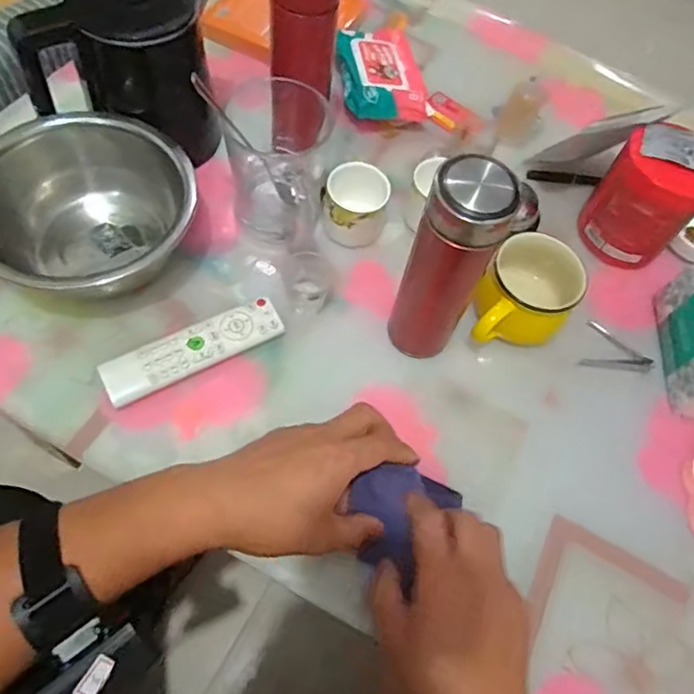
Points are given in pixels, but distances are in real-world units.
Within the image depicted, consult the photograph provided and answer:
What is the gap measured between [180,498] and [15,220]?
35.0 cm

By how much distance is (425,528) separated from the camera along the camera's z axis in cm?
42.7

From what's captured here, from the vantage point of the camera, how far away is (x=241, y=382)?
54.7 cm

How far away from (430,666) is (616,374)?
34.1 cm

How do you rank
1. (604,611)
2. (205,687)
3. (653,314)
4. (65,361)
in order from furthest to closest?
(205,687) > (653,314) > (65,361) > (604,611)

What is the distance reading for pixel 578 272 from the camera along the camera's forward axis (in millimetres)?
528

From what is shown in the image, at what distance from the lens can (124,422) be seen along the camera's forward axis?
0.531 metres

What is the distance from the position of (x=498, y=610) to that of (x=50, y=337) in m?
0.443

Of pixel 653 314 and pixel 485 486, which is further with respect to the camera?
pixel 653 314

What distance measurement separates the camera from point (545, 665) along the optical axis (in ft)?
1.564

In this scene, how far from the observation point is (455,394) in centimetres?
57.1

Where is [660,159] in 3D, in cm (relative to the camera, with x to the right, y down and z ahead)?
(31.5, -18.8, 54.2)

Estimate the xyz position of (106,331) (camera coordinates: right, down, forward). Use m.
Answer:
(-0.225, -0.017, 0.561)

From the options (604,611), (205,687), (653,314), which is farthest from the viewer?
(205,687)

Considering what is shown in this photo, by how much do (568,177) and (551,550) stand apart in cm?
44.0

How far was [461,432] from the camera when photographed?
55.6 cm

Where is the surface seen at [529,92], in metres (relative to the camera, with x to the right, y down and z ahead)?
(0.221, -0.307, 0.654)

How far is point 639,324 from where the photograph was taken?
62.1cm

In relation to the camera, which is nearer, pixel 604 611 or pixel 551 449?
pixel 604 611

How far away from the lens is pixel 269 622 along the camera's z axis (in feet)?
3.014

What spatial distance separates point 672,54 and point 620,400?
2.217m

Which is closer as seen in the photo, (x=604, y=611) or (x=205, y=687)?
(x=604, y=611)

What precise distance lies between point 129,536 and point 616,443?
43.1 cm
